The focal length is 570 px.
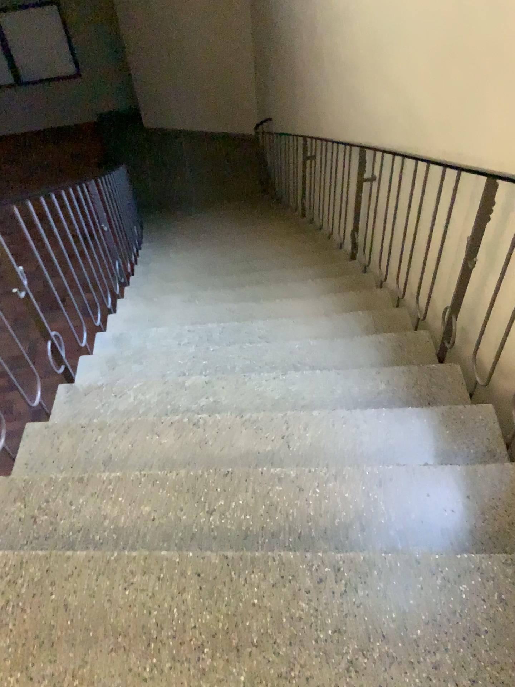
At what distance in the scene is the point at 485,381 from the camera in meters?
2.08

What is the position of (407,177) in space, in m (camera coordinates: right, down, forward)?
(0.77, -0.81, 2.91)

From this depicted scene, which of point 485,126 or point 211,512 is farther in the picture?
point 485,126

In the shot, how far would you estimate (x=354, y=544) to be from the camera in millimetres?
1484

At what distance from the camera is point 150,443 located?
196cm

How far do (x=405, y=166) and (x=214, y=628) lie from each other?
8.07 ft

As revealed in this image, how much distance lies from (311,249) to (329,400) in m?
2.54

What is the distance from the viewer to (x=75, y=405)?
2.22 m

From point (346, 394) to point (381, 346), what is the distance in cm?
51

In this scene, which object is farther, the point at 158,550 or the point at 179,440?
the point at 179,440

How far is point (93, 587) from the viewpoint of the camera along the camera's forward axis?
51.6 inches

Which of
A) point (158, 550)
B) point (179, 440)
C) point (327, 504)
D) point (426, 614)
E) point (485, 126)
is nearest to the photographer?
point (426, 614)

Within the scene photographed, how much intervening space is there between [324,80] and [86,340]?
288 cm

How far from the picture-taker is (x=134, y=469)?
181 centimetres

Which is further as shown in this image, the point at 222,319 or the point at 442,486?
the point at 222,319

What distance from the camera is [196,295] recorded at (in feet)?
11.7

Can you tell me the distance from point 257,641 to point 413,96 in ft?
8.33

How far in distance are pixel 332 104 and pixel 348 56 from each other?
21.1 inches

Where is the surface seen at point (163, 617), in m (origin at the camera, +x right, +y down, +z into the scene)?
(-0.20, 0.62, 1.26)

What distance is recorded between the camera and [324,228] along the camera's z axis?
4.86 metres

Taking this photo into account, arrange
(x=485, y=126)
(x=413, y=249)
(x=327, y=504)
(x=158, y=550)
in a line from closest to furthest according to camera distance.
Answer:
1. (x=158, y=550)
2. (x=327, y=504)
3. (x=485, y=126)
4. (x=413, y=249)

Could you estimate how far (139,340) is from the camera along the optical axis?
2.83 metres

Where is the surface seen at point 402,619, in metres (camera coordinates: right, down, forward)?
(0.31, 0.61, 1.23)
